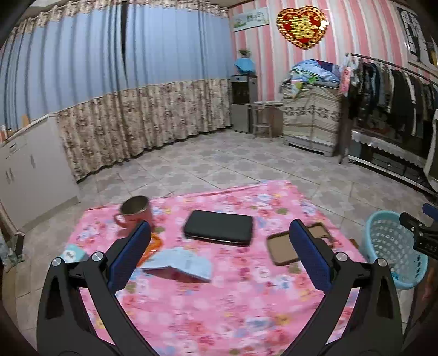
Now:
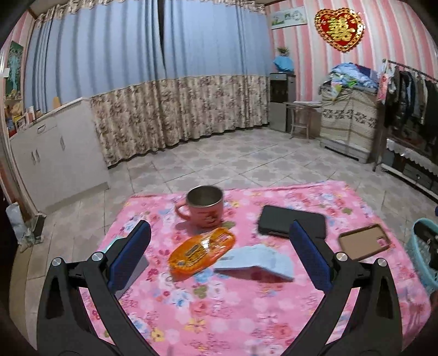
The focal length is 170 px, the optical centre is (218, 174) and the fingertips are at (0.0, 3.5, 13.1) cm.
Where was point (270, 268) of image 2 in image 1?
[183, 269]
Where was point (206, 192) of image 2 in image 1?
[136, 202]
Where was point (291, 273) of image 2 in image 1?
[207, 275]
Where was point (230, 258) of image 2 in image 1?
[153, 260]
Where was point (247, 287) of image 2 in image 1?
[167, 286]
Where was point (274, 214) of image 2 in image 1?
[199, 219]
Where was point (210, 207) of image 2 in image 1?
[136, 215]
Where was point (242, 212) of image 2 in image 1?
[172, 218]
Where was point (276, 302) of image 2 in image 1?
[192, 301]
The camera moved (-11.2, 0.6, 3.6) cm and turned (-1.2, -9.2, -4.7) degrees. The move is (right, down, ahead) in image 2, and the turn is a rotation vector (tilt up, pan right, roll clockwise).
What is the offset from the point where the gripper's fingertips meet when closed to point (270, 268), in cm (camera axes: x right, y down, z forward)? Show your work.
In image 1: (183, 269)
Lens distortion: too large to triangulate
Depth ≈ 22.5 cm
Right of the camera ≈ 8.0 cm
Down from the camera ≈ 14.7 cm
Offset = (right, down, depth) - fingertips = (8.0, 14.7, 22.5) - (0.0, 3.5, 13.1) = (8.0, 11.2, 9.4) cm
Is that point where the fingertips would close? no
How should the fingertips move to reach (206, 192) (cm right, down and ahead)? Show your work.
In image 1: (136, 202)
Lens distortion: too large to triangulate
Depth ≈ 36.9 cm
Right of the camera ≈ -2.8 cm
Down from the camera ≈ 4.0 cm
Offset = (right, down, depth) - fingertips = (-2.8, 4.0, 36.9) - (0.0, 3.5, 13.1) = (-2.8, 0.5, 23.8) cm
Is that point where the fingertips would close? no
